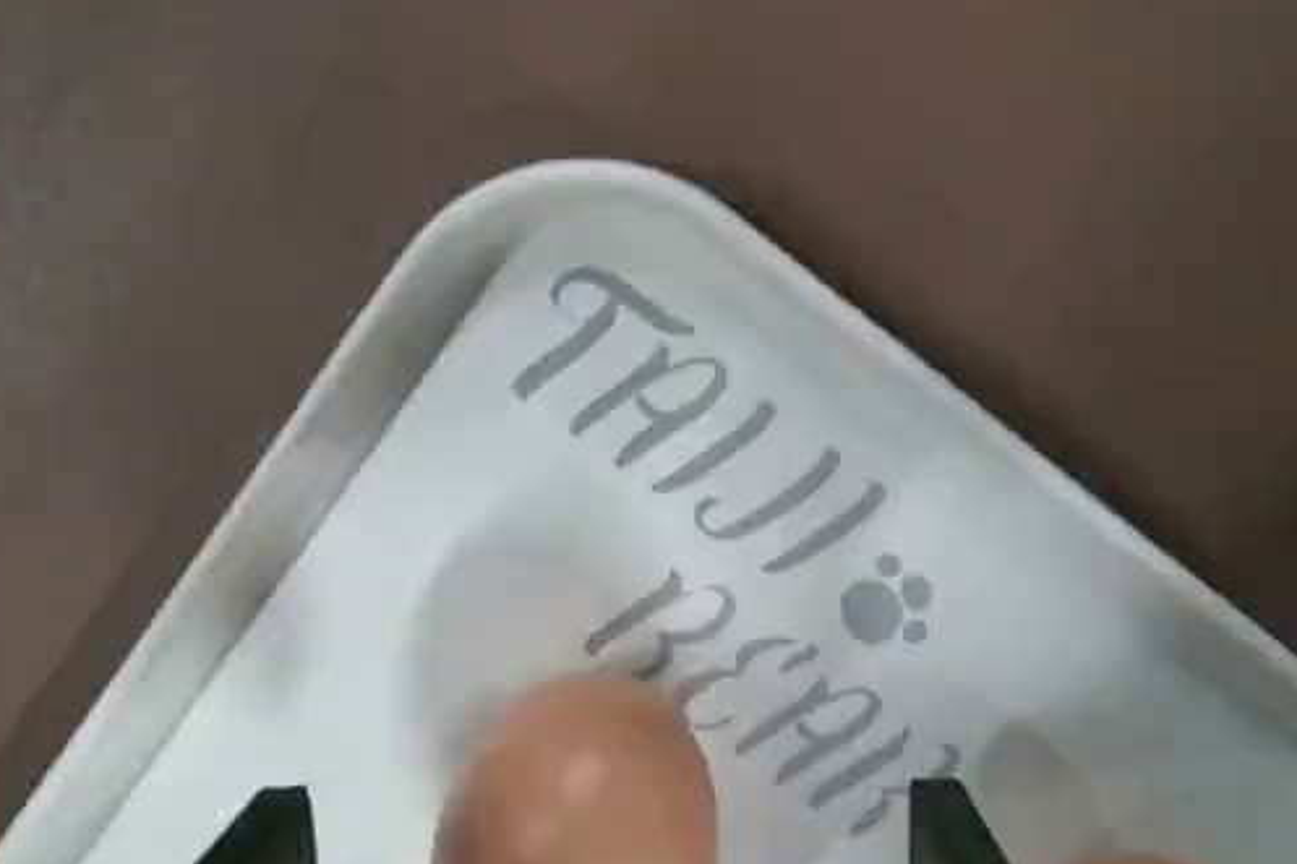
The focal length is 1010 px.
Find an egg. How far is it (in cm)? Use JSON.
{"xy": [572, 862], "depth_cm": 14.3}
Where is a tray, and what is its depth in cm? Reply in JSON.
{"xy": [601, 437], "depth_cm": 16.4}
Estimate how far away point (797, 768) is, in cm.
17.6
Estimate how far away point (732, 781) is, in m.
0.18
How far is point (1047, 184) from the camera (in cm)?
16.3
